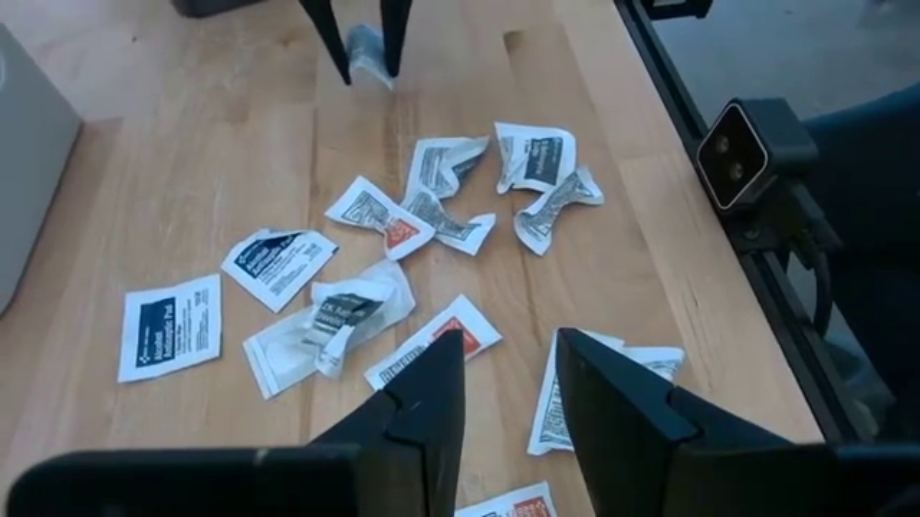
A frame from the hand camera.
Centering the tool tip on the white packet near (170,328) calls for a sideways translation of 166 mm to the left.
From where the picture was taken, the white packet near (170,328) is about 244 mm away.
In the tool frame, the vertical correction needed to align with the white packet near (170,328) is 60 mm down.
